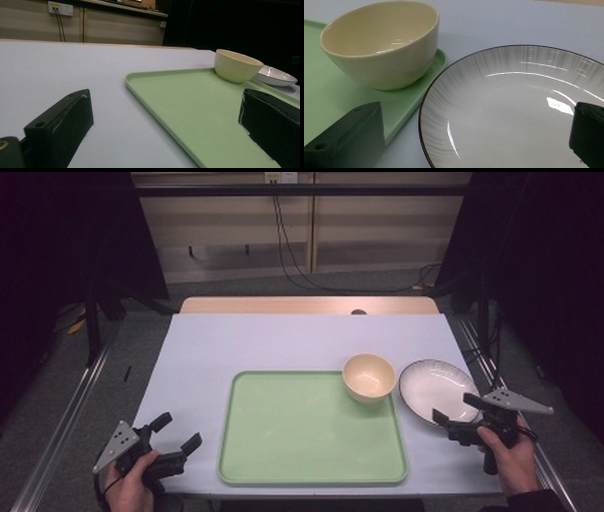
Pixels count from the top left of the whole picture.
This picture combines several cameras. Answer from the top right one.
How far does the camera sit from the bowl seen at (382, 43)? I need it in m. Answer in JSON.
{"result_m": 0.271}
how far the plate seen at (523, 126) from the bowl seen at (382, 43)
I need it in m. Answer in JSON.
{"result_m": 0.202}
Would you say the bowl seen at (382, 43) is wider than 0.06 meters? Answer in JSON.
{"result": true}
